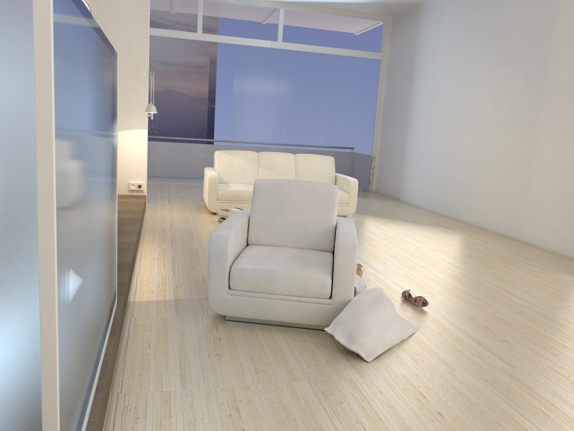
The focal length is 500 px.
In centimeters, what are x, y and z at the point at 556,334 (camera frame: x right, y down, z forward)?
(179, 79, 329)

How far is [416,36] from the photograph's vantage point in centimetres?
906

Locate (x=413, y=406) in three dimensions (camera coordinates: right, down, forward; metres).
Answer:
(0.59, 0.88, 2.30)

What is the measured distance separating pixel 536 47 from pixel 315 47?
465 cm

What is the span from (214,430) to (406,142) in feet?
26.5

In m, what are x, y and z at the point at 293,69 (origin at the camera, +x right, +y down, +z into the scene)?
(0.13, -2.88, 9.84)

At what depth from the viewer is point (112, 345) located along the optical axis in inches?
92.8

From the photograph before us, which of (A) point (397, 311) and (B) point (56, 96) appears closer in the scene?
(B) point (56, 96)

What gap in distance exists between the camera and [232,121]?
9.74 m

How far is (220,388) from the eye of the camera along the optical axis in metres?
2.35

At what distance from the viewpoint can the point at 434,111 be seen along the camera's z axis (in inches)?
330

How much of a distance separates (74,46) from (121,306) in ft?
5.97

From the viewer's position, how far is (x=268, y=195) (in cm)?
363

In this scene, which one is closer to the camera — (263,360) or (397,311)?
(263,360)

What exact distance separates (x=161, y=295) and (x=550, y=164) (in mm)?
4777

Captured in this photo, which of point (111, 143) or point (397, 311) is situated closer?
point (111, 143)

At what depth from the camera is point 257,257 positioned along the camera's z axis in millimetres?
3243

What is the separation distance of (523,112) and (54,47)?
637 cm

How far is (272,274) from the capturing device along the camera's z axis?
3049 millimetres

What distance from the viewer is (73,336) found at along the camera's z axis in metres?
1.43

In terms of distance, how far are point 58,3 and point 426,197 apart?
8008 mm

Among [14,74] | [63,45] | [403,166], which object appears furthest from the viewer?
[403,166]

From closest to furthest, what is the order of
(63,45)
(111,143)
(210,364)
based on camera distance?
(63,45), (111,143), (210,364)
